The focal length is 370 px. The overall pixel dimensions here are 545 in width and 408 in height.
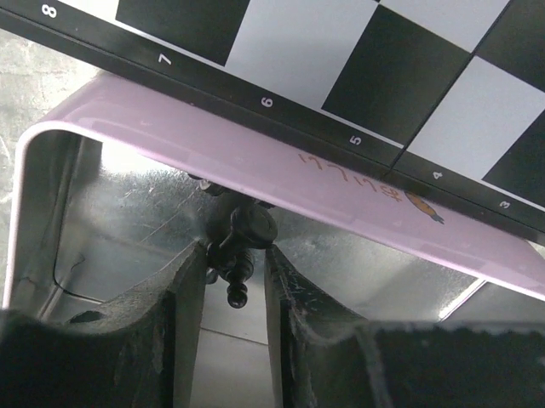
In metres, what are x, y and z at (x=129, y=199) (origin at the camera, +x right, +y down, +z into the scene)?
(-0.056, -0.002, 0.142)

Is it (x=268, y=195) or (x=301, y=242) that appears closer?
(x=268, y=195)

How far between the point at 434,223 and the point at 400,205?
1.3 centimetres

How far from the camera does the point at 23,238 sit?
9.6 cm

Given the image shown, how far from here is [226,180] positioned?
0.085 metres

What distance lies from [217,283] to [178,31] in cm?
11.2

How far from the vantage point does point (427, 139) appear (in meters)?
0.123

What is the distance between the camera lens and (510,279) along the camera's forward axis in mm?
115

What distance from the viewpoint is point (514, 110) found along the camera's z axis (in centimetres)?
12.0

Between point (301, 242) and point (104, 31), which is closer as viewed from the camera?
point (104, 31)

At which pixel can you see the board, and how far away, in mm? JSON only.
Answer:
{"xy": [298, 51], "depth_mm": 104}

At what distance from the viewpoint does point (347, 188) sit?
11.4cm

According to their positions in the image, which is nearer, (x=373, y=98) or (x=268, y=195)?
(x=268, y=195)

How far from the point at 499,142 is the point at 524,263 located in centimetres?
4.4

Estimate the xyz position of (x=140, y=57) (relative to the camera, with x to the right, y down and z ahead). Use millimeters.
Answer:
(-37, -42, 102)

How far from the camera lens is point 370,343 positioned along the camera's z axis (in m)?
0.033

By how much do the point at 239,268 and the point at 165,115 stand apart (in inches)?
2.52

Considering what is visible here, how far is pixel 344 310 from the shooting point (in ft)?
0.269

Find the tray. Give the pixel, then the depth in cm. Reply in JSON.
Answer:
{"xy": [145, 127], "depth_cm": 8.7}
